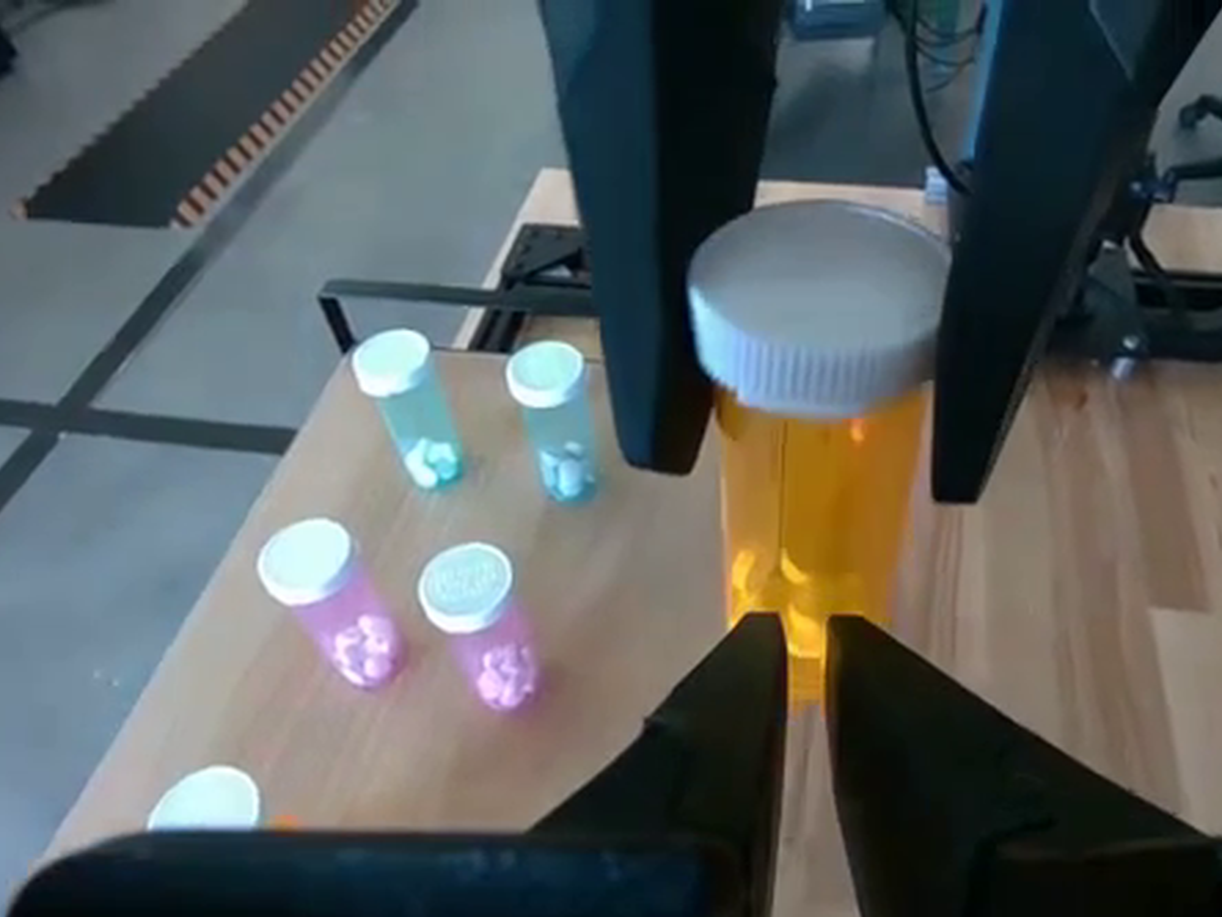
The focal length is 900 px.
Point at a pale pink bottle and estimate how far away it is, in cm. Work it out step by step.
Position in the image: (306, 565)
Endpoints: (305, 629), (368, 575)
Apparent size = √((368 − 305)² + (629 − 575)²) = 83 px
Physical size ≈ 2.4 cm
Depth = focal length × physical size ÷ apparent size = 900 × 2.4 ÷ 83 = 26.0 cm
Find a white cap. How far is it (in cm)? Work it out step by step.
Position in the image: (821, 271)
Endpoints: (692, 309), (939, 309)
Apparent size = 939 − 692 = 247 px
Physical size ≈ 2.7 cm
Depth = focal length × physical size ÷ apparent size = 900 × 2.7 ÷ 247 = 9.8 cm
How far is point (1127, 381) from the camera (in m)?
0.58
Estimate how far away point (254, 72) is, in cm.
260.9
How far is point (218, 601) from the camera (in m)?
0.32
